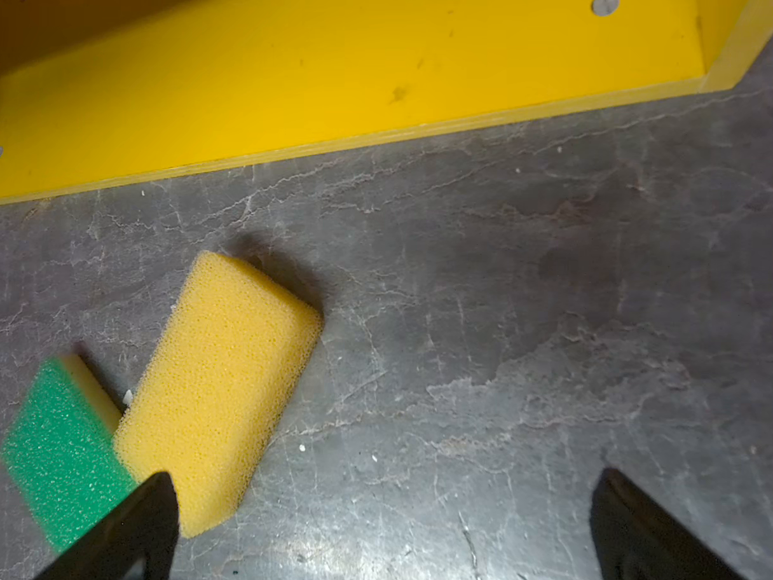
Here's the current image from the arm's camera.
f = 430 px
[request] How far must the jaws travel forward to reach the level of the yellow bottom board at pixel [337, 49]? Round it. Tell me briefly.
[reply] Around 18 cm forward.
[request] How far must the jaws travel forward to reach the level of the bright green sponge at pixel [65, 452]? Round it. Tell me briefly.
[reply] Around 11 cm forward.
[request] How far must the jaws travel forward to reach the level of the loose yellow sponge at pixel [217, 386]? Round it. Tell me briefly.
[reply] Around 9 cm forward.
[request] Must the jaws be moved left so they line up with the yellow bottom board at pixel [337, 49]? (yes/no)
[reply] Yes
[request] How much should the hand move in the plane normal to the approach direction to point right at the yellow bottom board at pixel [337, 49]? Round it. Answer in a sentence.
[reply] The in-plane displacement from the gripper axis to the yellow bottom board at pixel [337, 49] amounts to 2 cm to the left and 8 cm up.
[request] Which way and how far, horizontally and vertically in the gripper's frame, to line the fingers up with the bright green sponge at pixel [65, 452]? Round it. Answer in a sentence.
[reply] Shift 18 cm to the left and 12 cm down.
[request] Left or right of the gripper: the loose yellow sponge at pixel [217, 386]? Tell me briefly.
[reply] Left, as far as I can tell.
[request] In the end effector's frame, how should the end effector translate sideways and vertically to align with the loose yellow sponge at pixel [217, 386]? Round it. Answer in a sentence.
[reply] In the gripper frame, pointing the fingers straight at the loose yellow sponge at pixel [217, 386] calls for a shift of 8 cm to the left and 5 cm down.
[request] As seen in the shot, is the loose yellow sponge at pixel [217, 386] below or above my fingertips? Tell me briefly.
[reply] The loose yellow sponge at pixel [217, 386] appears above the fingertips in the shot.
